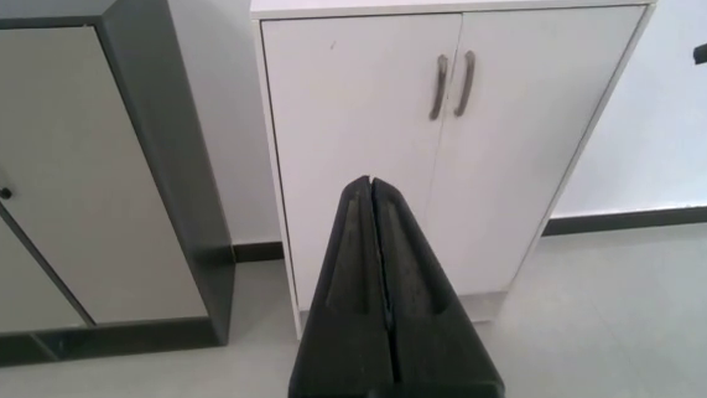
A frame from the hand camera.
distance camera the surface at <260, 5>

46.9 centimeters

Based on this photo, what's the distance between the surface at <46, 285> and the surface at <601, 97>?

98.3 centimeters

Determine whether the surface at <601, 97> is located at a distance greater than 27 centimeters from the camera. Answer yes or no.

yes

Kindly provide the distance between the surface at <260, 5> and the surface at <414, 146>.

28.4 centimeters

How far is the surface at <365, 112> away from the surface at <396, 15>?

12.9 centimeters

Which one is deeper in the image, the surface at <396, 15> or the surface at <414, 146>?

the surface at <414, 146>

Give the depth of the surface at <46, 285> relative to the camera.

71.5 centimeters

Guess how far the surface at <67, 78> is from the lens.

48.0 centimeters

